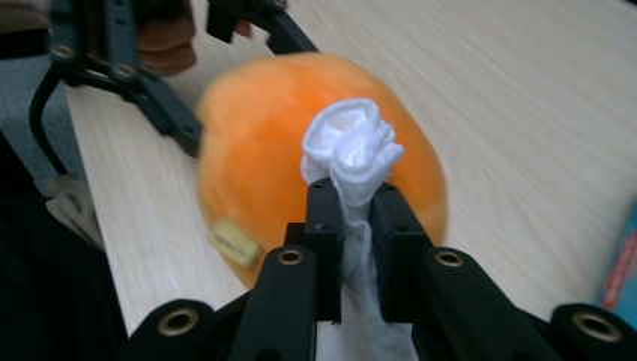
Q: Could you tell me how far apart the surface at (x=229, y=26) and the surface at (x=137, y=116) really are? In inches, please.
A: About 5.0 in
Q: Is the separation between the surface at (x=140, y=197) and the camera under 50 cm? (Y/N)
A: Y
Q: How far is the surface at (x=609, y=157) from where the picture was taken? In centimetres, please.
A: About 25.7 cm
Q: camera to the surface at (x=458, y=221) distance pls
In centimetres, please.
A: About 22.2 cm
